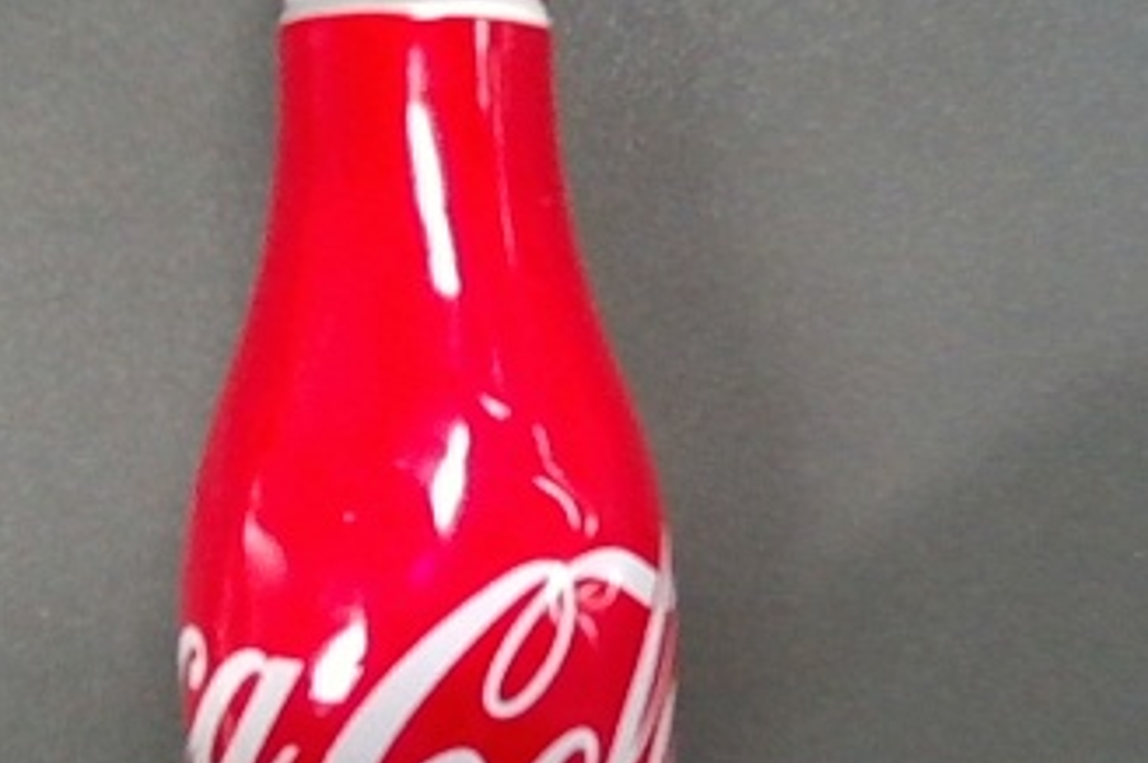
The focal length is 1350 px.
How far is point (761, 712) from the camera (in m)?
0.170
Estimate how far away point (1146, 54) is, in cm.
16.2
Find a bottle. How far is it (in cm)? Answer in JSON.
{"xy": [432, 603], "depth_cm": 11.7}
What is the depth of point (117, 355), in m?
0.164
